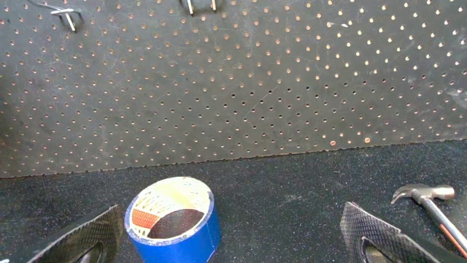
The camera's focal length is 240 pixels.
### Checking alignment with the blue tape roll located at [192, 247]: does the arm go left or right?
left

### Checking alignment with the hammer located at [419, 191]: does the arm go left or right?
right

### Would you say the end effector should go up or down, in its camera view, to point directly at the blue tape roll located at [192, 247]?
down

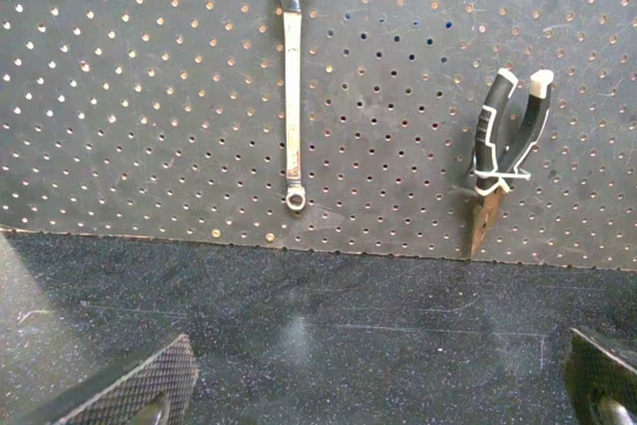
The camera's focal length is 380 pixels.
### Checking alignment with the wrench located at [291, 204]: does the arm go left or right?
left

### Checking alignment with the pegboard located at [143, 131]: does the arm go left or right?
left

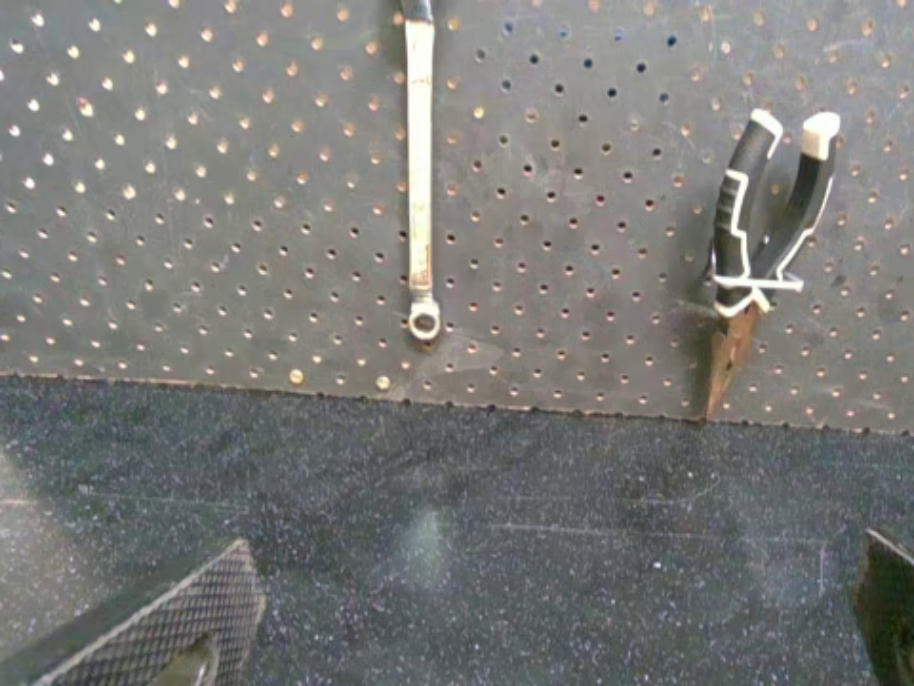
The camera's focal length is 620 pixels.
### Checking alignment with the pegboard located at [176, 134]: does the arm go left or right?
left

